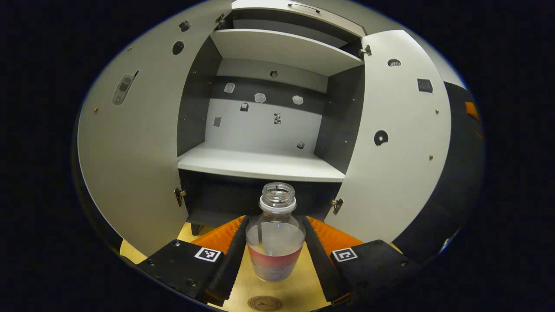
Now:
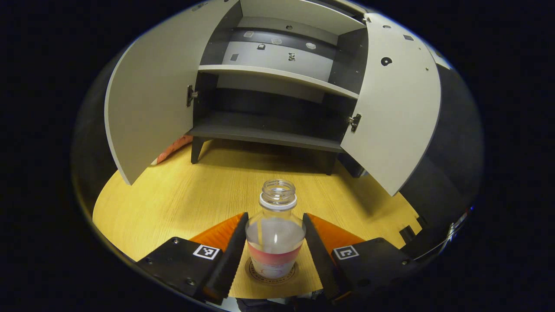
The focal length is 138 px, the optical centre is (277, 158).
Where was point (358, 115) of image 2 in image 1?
[340, 200]
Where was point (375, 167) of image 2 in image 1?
hidden
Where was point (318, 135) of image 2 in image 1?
[304, 212]
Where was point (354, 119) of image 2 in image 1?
[337, 202]
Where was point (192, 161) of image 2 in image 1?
[193, 234]
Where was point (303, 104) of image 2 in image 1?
hidden
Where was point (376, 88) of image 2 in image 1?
[362, 175]
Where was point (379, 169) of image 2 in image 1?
hidden
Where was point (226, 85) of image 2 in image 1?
hidden
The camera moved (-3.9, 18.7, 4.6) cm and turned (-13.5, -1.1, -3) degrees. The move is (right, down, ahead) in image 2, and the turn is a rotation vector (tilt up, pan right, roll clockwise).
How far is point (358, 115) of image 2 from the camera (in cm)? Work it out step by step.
In image 1: (340, 200)
Lens distortion: too large to triangulate
Depth ≈ 29.9 cm
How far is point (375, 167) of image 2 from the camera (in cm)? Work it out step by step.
In image 1: hidden, so can't triangulate
Depth ≈ 24.6 cm
